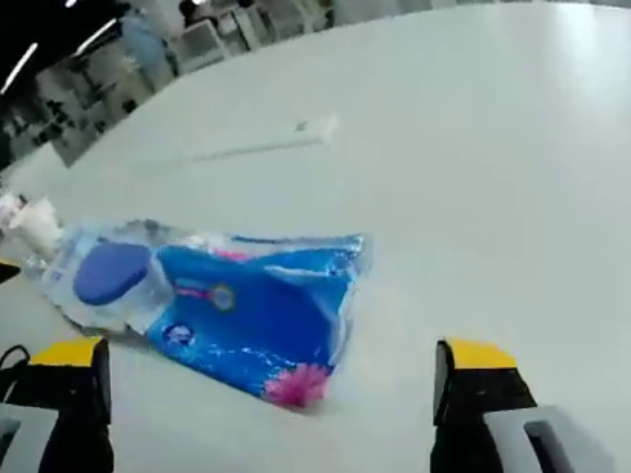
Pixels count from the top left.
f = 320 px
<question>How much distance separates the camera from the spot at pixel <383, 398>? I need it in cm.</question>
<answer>approx. 14.0 cm</answer>
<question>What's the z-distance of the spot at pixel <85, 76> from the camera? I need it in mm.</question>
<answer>approx. 3571 mm</answer>
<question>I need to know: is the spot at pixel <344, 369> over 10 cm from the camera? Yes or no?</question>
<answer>yes</answer>
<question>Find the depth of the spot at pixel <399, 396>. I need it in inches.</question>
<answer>approx. 5.4 in</answer>
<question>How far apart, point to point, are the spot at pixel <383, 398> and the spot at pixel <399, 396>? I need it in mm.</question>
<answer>approx. 8 mm</answer>
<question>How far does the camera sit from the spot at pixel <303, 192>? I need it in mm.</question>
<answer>approx. 272 mm</answer>
